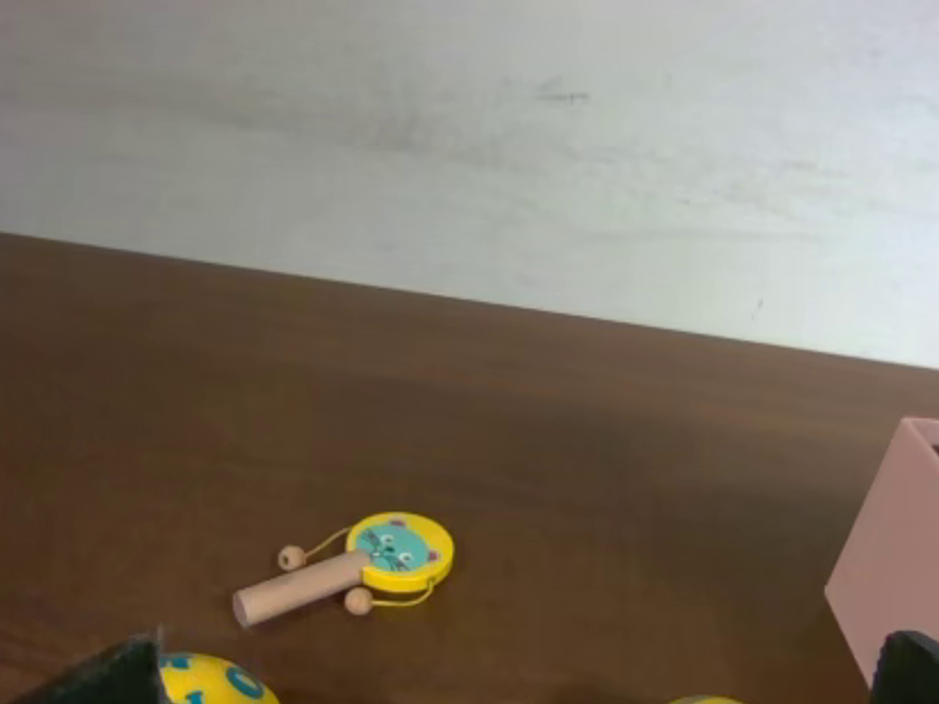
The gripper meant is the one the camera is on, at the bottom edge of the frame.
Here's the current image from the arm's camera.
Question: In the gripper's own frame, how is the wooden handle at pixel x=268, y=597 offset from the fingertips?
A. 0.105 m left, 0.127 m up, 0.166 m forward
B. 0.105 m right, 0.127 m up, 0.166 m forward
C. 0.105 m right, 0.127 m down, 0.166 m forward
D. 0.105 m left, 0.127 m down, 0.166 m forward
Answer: D

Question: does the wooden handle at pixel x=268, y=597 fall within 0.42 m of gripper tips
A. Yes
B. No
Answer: A

